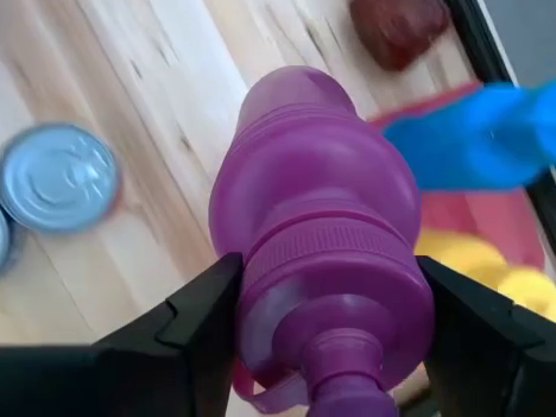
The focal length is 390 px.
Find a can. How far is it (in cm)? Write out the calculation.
Pixel: (57, 172)
Edge pixels: (58, 124), (58, 233)
Span in pixels = 233 − 124 = 109 px
Real span ≈ 8.5 cm
Distance = focal length × real span / span in pixels = 390 × 8.5 / 109 = 30.4 cm
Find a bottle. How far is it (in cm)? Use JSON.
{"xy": [316, 210], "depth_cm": 9.2}
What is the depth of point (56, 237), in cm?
32.3
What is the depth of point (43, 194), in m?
0.294
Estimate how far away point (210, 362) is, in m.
0.074
